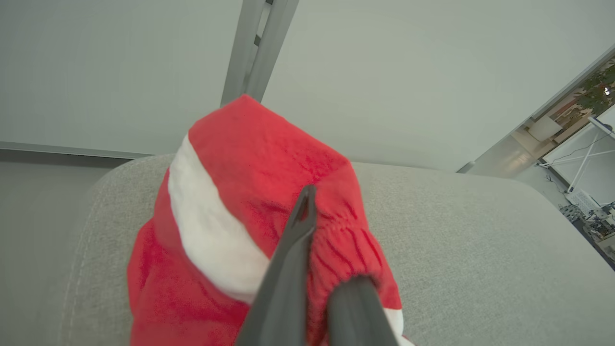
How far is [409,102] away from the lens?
62.4 centimetres

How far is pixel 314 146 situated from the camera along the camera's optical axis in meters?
0.117

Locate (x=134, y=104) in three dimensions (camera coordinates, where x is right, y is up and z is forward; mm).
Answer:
(-322, 128, 430)

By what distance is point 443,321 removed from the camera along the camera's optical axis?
0.205 metres

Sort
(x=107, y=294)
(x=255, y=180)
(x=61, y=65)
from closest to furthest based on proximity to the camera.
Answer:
1. (x=255, y=180)
2. (x=107, y=294)
3. (x=61, y=65)

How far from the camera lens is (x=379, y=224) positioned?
25.5cm

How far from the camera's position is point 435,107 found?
666 millimetres

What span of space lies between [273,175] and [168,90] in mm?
426

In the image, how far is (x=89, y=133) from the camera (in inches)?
17.53

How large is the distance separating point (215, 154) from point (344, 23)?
1.349ft

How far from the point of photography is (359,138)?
0.689 m

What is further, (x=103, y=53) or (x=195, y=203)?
(x=103, y=53)

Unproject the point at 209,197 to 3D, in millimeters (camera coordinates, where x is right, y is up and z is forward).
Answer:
(-49, -13, 119)

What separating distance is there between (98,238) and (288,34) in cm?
40.1

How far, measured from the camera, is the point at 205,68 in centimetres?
42.0

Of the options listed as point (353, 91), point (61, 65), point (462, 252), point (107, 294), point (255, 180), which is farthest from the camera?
point (353, 91)

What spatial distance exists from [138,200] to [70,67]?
340 millimetres

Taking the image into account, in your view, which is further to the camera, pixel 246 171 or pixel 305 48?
pixel 305 48

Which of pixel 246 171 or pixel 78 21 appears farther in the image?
pixel 78 21

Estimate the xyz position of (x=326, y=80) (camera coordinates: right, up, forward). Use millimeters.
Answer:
(41, 197, 508)

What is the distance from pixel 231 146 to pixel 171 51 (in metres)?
0.366

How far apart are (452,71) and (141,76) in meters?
0.679

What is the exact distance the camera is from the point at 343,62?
1.592 ft
